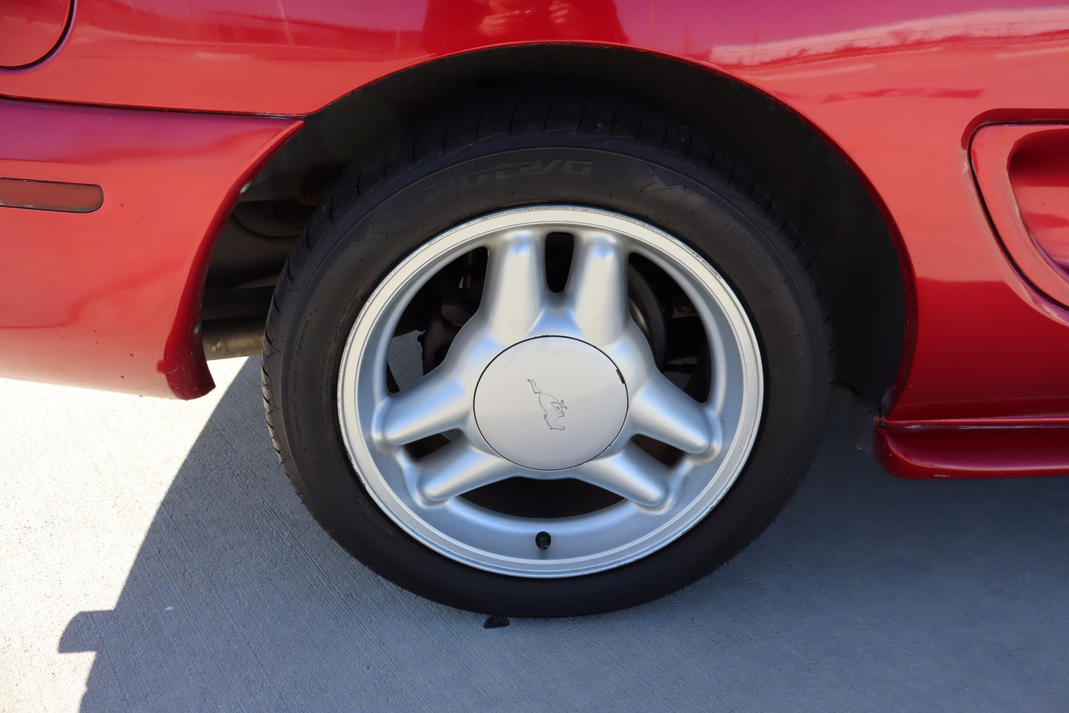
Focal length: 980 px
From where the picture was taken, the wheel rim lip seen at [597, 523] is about 120.7 centimetres away.
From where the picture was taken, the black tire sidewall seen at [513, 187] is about 101.6 centimetres away.
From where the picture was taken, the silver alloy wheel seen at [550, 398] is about 111.5 centimetres away.
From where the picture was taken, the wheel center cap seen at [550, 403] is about 111.7 centimetres away.
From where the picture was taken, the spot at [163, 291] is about 101.5 centimetres away.
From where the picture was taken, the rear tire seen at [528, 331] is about 109.7 centimetres away.
